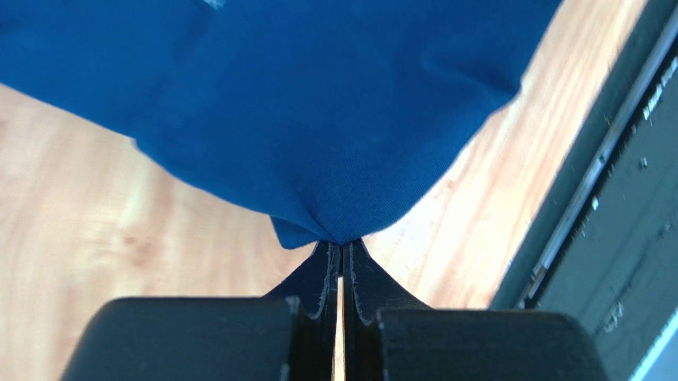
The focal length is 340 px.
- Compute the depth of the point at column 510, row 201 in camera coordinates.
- I'd estimate 25.9 cm.
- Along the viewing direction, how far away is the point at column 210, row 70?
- It's 21.9 cm away.
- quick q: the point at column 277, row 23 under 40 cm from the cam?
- Yes
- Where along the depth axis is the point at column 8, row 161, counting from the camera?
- Depth: 22.8 cm.
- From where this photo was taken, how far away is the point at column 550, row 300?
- About 28.4 cm from the camera.
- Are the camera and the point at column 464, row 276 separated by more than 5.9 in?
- Yes
